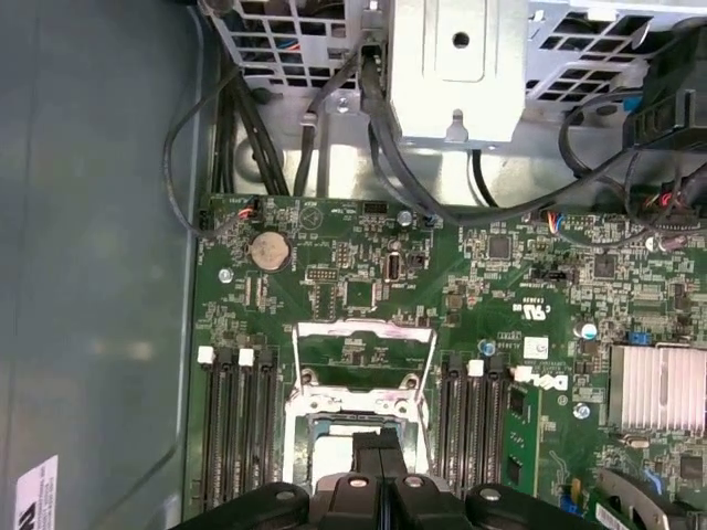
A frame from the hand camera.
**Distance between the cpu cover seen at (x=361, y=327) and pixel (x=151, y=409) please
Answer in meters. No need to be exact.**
I get 0.11 meters.

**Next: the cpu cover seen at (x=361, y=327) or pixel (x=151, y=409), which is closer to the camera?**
Pretty sure it's pixel (x=151, y=409).

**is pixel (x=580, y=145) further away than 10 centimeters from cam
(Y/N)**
Y.

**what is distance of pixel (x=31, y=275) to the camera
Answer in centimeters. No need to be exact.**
12 centimeters, roughly.

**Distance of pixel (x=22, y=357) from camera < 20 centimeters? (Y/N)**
Y.

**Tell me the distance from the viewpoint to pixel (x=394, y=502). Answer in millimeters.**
The camera is 104 millimeters from pixel (x=394, y=502).

